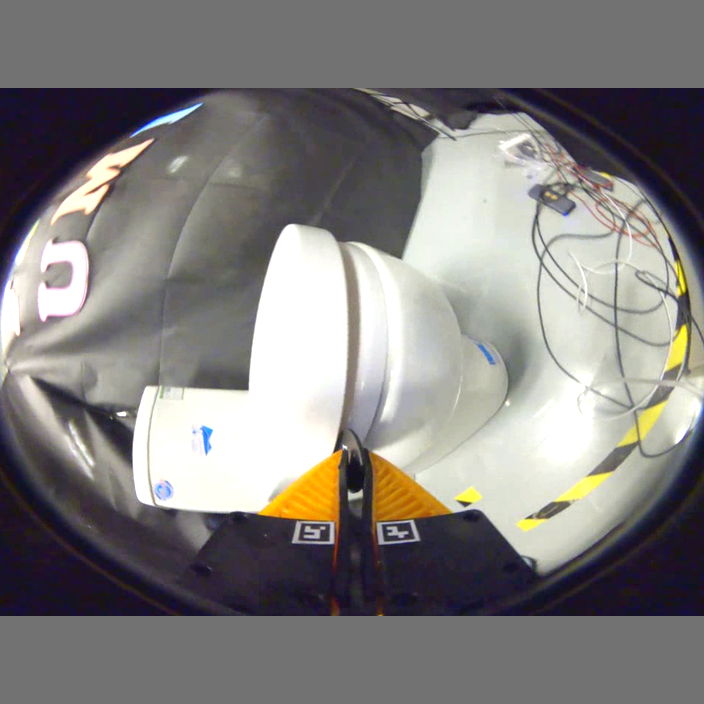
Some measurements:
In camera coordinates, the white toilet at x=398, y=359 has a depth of 15.4 centimeters.
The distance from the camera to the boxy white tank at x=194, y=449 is 34.9 centimeters.
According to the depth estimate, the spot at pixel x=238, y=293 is 58.8 centimeters from the camera.
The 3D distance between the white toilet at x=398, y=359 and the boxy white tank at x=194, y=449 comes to 42.7 centimeters.
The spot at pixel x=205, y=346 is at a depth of 62.2 centimeters.
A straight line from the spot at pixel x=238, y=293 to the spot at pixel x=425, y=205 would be 66.6 centimeters long.
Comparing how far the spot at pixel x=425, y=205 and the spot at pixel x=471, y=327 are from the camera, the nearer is the spot at pixel x=471, y=327.
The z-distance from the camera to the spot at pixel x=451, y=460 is 46.4 centimeters.
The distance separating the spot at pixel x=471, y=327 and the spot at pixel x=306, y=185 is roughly 59.0 centimeters.
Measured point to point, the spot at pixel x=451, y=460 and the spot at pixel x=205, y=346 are 73.5 centimeters apart.
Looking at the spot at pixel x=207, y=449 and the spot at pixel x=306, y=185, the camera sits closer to the spot at pixel x=207, y=449.
